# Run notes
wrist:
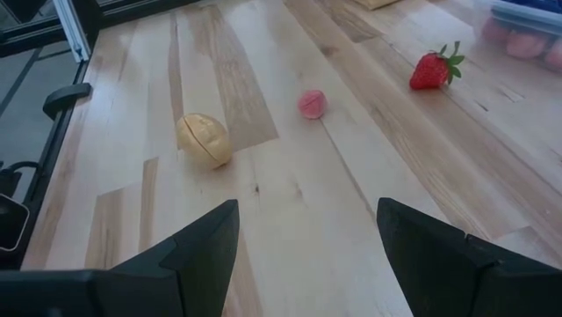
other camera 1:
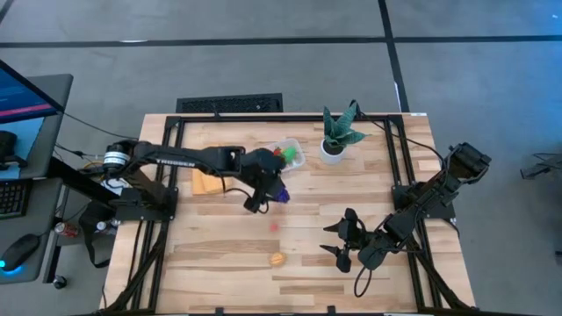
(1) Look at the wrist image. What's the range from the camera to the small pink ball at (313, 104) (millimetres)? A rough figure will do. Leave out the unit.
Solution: 271
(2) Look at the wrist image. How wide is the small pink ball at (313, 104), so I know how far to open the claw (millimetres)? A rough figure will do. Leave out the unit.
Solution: 28
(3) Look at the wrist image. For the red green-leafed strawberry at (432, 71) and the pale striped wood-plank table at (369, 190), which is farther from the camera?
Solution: red green-leafed strawberry
